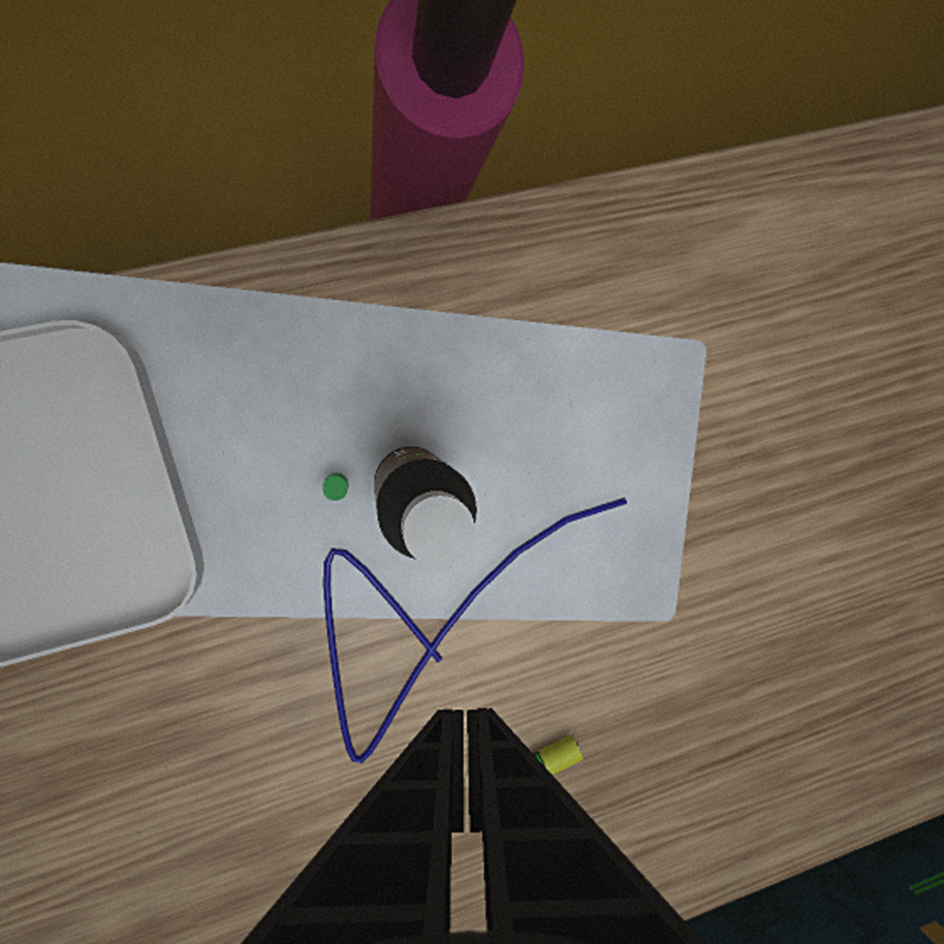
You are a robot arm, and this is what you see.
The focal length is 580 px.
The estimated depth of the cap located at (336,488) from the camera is 36.4 cm.
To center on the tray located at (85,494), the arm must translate left.
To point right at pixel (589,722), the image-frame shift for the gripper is down.
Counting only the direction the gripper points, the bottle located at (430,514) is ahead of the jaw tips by 11.8 cm.
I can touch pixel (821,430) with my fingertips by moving 27.3 cm right, 4.4 cm up and 31.8 cm forward.
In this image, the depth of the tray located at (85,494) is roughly 35.0 cm.
